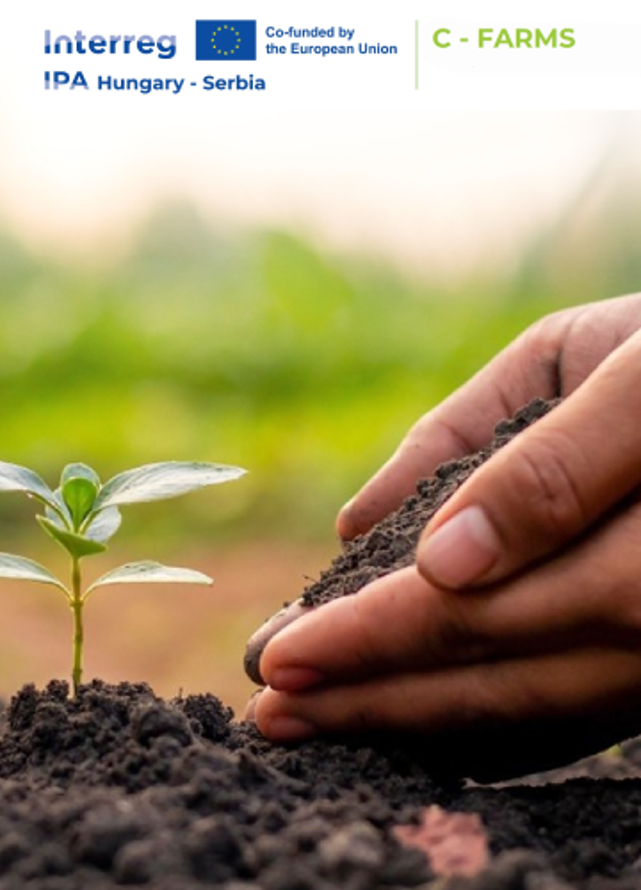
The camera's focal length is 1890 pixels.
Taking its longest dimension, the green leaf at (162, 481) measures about 3.0 cm.
